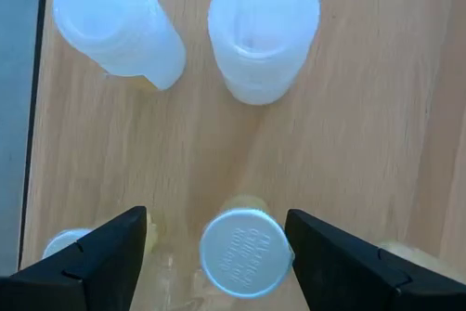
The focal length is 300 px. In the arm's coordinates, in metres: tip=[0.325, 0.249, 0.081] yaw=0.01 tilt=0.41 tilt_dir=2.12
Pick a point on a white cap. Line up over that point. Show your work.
White cap: pixel (243, 252)
Spot straight below the gripper: (217, 222)
Gap right in the image ≈ 0.011 m
Gap up in the image ≈ -0.005 m
Image right, in the arm's axes = (cos(yaw), sin(yaw)) = (cos(0.01), sin(0.01)) = (1.000, 0.010)
Image up, in the arm's axes = (-sin(yaw), cos(yaw)) = (-0.010, 1.000)
Move = gap right × image right + gap up × image up = 0.011 × (1.000, 0.010) + (-0.005) × (-0.010, 1.000) = (0.011, -0.005) m
New position = tip + move = (0.325, 0.249) + (0.011, -0.005) = (0.336, 0.244) m
Length of the move = √(0.011² + (-0.005)²) = 0.012 m
Lined up before the move (within 0.02 m)? 0.012 < 0.02, so yes
